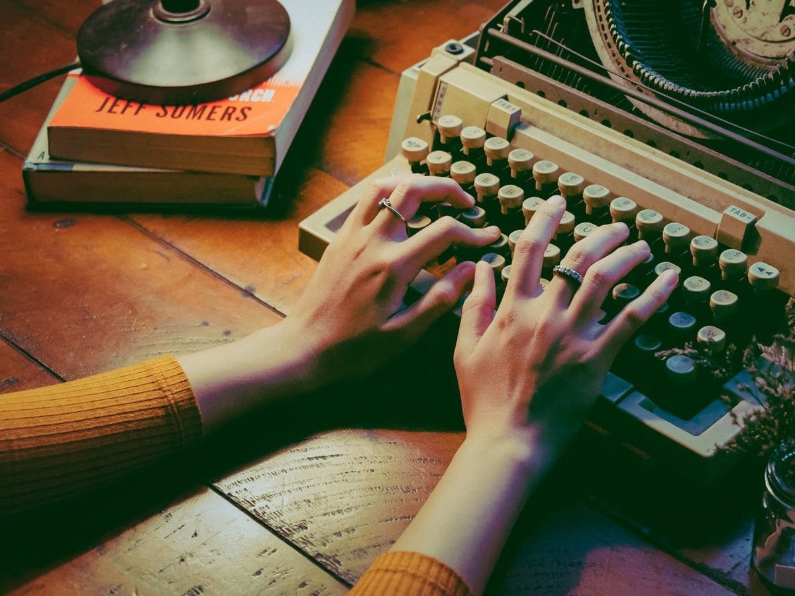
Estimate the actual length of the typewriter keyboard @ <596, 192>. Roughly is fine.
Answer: About 27 centimeters
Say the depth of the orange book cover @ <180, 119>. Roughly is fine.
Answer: About 107 centimeters
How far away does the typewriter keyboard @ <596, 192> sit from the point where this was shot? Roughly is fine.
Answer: About 98 centimeters
